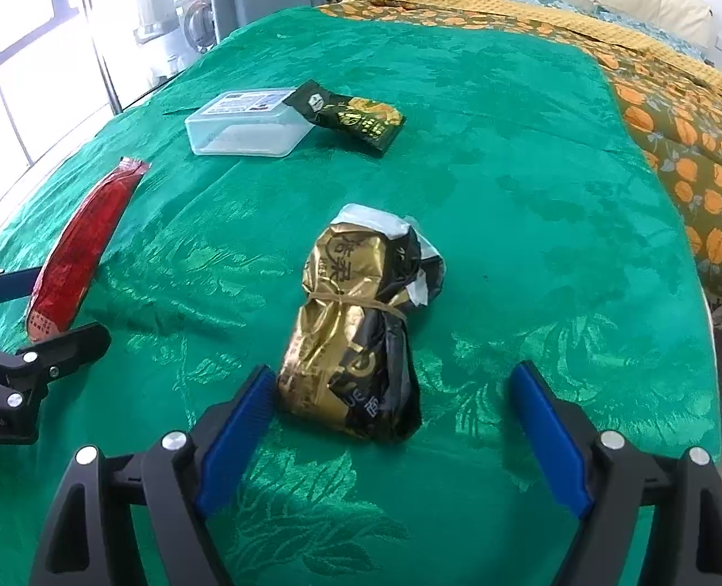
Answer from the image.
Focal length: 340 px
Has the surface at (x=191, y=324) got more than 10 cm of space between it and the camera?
yes

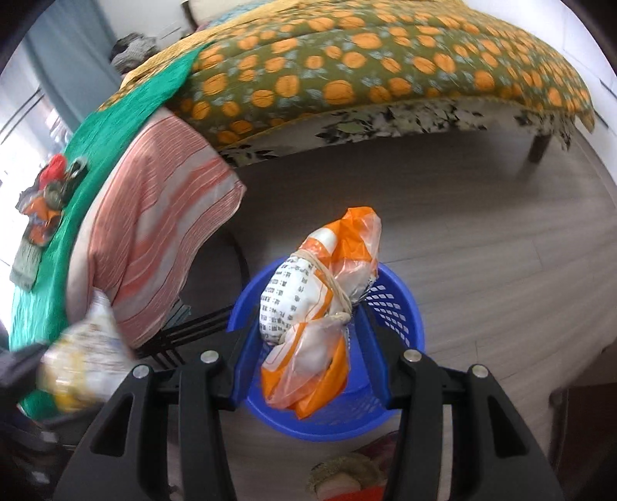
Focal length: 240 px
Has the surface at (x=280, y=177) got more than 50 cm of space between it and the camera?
yes

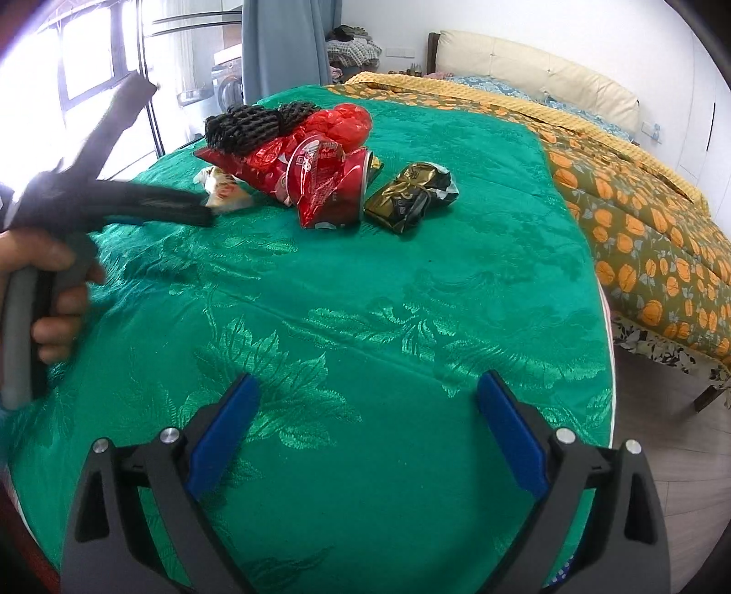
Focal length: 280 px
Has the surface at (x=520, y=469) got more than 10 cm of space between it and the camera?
no

